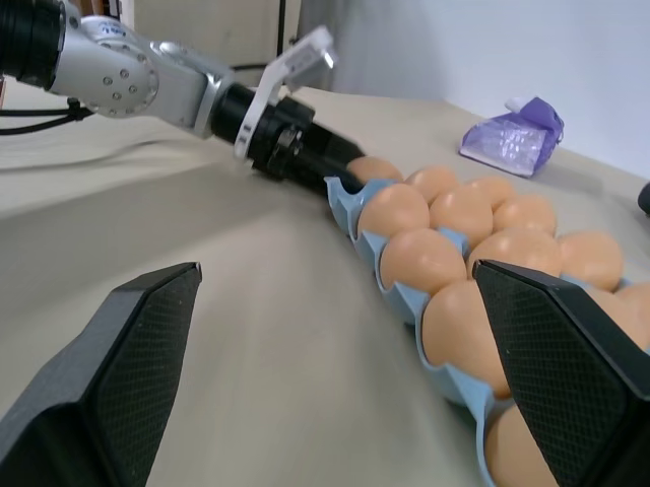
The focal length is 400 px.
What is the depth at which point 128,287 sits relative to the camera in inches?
3.11

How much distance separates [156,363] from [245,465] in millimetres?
81

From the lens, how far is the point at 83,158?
32.6 centimetres

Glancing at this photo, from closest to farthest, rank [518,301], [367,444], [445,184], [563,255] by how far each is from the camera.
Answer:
[518,301] < [367,444] < [563,255] < [445,184]

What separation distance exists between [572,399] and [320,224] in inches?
9.39

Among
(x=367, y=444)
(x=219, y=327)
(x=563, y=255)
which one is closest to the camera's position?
(x=367, y=444)

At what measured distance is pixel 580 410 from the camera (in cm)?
6.4

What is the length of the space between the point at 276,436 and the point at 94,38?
0.851ft

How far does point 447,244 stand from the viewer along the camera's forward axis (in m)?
0.20

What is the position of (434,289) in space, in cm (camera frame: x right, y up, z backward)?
(5.5, -2.3, -19.1)

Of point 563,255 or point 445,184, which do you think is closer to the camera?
point 563,255

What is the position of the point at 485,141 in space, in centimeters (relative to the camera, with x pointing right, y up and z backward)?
(22.1, 13.3, -52.5)

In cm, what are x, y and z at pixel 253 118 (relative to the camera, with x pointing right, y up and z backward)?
(-4.9, 9.4, -30.1)

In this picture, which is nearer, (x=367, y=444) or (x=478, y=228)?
(x=367, y=444)

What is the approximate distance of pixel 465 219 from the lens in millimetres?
249

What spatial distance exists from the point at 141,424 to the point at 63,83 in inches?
10.23

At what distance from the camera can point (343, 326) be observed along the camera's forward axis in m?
0.21

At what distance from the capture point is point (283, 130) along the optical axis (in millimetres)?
307

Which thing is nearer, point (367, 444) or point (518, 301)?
point (518, 301)

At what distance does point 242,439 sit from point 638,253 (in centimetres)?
37.8

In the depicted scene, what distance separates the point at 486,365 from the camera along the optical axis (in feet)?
0.51

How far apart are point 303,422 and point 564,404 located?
0.351 ft

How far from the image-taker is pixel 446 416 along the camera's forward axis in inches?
6.60
